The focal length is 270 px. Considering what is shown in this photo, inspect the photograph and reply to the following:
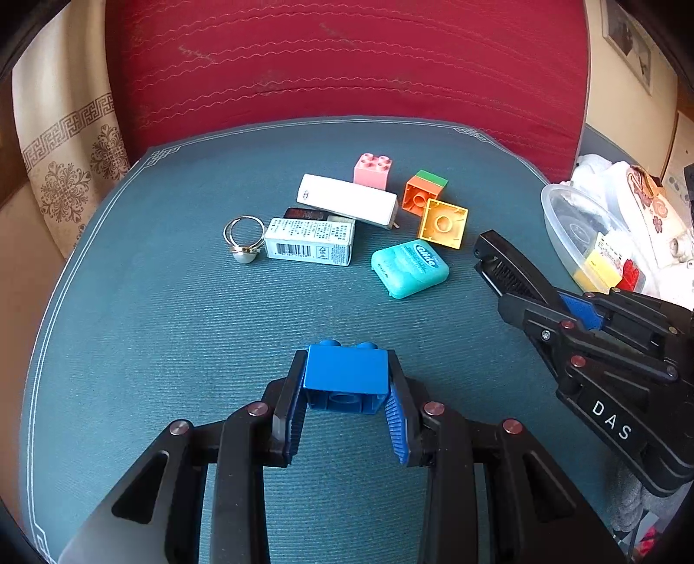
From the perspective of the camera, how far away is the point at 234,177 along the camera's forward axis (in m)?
0.296

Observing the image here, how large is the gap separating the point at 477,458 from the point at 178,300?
8.17 inches

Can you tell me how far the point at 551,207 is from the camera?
8.48 inches

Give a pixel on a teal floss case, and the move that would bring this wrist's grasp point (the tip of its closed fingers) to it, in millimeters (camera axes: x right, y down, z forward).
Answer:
[410, 269], offset (48, -49, 51)

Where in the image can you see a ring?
(244,241)

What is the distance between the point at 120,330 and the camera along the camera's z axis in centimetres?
15.5

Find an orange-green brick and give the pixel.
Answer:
[423,193]

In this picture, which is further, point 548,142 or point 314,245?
point 548,142

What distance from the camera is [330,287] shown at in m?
0.189

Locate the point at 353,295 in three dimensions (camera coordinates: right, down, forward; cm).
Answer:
(0.7, 0.4, 18.6)

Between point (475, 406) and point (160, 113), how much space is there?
73.2 centimetres

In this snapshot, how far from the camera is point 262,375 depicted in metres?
0.147

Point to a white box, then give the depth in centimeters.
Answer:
(347, 205), 19.6 centimeters

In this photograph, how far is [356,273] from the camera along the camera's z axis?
0.198m

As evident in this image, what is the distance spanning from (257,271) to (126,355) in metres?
0.124

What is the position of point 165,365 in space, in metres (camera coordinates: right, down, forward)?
(-0.117, 0.050, 0.144)

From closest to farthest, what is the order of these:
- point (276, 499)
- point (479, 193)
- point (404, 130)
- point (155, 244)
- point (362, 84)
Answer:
point (276, 499) → point (155, 244) → point (479, 193) → point (404, 130) → point (362, 84)

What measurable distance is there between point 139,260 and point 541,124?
114.1 cm

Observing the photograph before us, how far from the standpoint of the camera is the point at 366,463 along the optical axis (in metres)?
0.117

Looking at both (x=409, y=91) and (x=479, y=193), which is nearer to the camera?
(x=479, y=193)

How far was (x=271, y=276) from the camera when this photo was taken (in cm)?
19.4

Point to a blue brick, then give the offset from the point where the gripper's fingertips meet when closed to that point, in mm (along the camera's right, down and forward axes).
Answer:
(346, 371), offset (2, -5, -36)

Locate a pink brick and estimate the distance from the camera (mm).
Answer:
[373, 170], 228 mm
